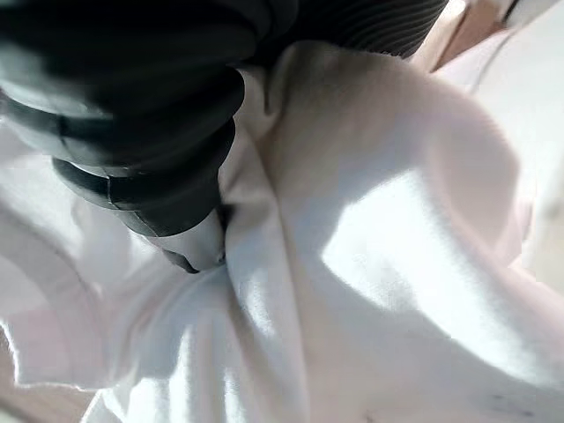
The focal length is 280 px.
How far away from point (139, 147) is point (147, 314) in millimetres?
63

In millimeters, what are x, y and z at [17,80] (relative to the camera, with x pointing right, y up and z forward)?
(-43, 24, 47)

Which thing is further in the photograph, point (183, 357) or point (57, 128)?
point (183, 357)

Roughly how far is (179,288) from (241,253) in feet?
0.090

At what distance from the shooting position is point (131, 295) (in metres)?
0.098

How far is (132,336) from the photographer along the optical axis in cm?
9.8

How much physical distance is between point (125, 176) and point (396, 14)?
0.238 ft

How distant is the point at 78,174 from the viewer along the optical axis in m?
0.067

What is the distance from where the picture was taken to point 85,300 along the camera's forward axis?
103mm

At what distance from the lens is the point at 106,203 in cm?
6.3

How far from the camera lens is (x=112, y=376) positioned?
10.0 cm

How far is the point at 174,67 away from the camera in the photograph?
0.169 feet

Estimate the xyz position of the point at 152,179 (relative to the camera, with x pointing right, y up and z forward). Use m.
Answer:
(-0.026, 0.010, 0.062)

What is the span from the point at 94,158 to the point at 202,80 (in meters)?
0.028

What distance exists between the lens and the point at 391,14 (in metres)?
0.066

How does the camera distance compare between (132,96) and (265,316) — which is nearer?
(132,96)

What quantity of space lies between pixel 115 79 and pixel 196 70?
16 millimetres

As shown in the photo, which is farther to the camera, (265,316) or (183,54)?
(265,316)

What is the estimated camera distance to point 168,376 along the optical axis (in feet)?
0.272

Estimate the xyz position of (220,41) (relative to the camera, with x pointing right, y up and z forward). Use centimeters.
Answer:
(-1.0, 3.8, 5.8)
